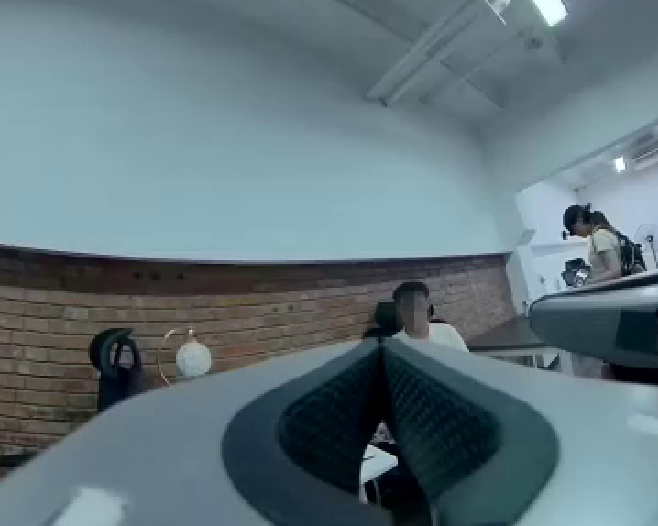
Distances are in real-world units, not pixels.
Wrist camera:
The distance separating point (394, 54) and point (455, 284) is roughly 215 cm.
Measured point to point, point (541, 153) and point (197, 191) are 334 cm apart.
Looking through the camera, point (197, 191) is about 125 cm away.
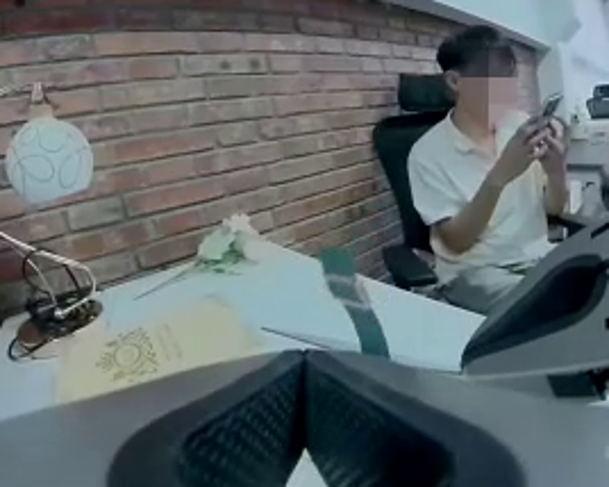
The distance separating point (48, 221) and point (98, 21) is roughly 44 cm.
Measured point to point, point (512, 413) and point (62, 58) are 83 cm apart.
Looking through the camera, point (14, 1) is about 45 cm away.
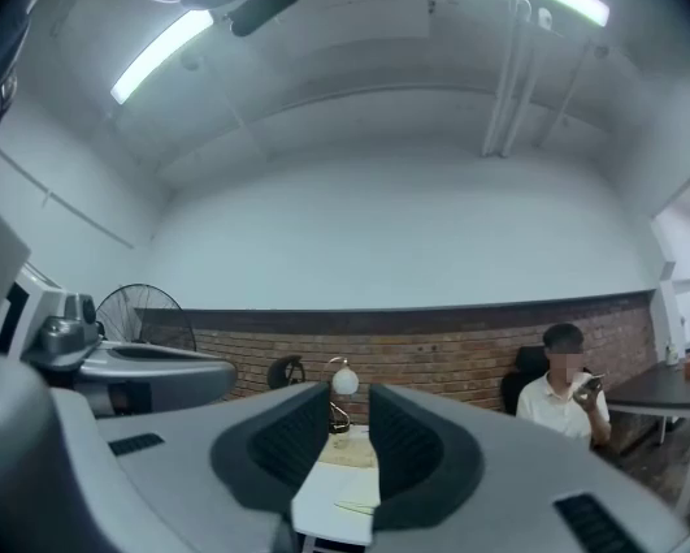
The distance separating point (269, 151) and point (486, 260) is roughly 230 cm.
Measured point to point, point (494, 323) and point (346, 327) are 97 cm apart.
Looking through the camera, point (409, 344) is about 112 cm away.
